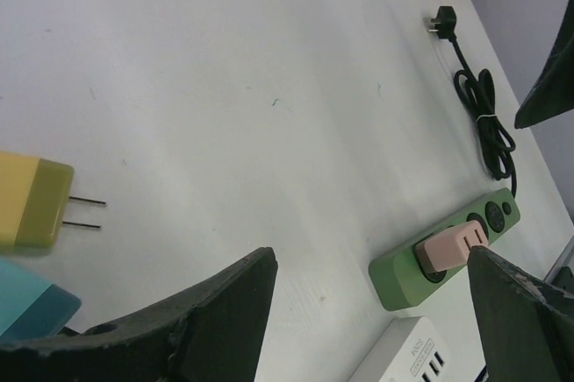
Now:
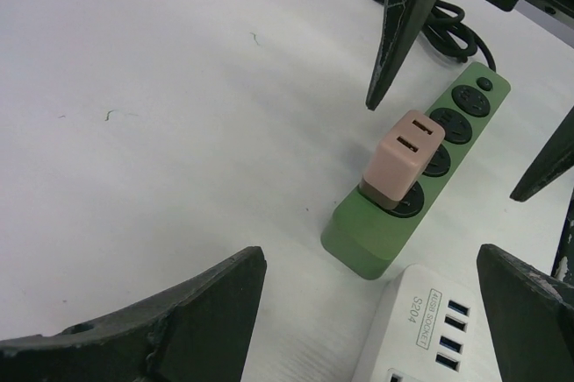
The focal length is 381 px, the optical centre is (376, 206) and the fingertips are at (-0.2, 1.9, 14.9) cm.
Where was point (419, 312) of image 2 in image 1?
[418, 350]
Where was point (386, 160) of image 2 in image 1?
[449, 246]
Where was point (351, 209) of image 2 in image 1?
[402, 260]
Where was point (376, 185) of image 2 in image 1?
[430, 255]
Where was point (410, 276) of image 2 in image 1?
[421, 323]
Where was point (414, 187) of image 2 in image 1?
[451, 268]
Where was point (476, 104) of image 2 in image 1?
[496, 222]
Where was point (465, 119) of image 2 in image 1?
[487, 230]
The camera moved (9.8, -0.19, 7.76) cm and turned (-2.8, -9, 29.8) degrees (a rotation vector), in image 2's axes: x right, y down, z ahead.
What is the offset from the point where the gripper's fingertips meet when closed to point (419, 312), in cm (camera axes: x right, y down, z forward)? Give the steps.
Same point in image 1: (418, 350)
Lens distortion: small
With the camera's turn undone = (418, 350) rotated by (2.8, 9, -29.8) degrees = (541, 279)
Disparity in x = 541 - 419 = 122 px
Pixels from centre = 541 - 376 = 165 px
Depth = (focal length * move right - pixels from centre * move ahead) / disparity = (381 * 9.8 - 165 * 7.76) / 122 = (3733.8 - 1280.4) / 122 = 2453.4 / 122 = 20.1 cm
Right of the camera = (x - centre x) * depth / focal length = (419 - 376) * 20.1 / 381 = 2.3 cm
Down from the camera = (y - centre y) * depth / focal length = (312 - 206) * 20.1 / 381 = 5.6 cm
From the fingertips = (right, down, depth) - fingertips = (2.3, 5.6, 20.1) - (-0.2, 1.9, 14.9) = (2.5, 3.7, 5.2) cm
Between the fingers? no
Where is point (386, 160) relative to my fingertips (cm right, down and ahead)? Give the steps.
Same point in image 1: (449, 246)
Lens distortion: small
With the camera's turn undone = (449, 246) rotated by (2.8, 9, -29.8) degrees = (517, 170)
Disparity in x = 517 - 386 = 131 px
Pixels from centre = 517 - 376 = 141 px
Depth = (focal length * move right - pixels from centre * move ahead) / disparity = (381 * 9.8 - 141 * 7.76) / 131 = (3733.8 - 1094.16) / 131 = 2639.64 / 131 = 20.1 cm
Right of the camera = (x - centre x) * depth / focal length = (386 - 376) * 20.1 / 381 = 0.5 cm
Down from the camera = (y - centre y) * depth / focal length = (160 - 206) * 20.1 / 381 = -2.4 cm
From the fingertips = (right, down, depth) - fingertips = (0.5, -2.4, 20.1) - (-0.2, 1.9, 14.9) = (0.7, -4.3, 5.2) cm
Between the fingers? no
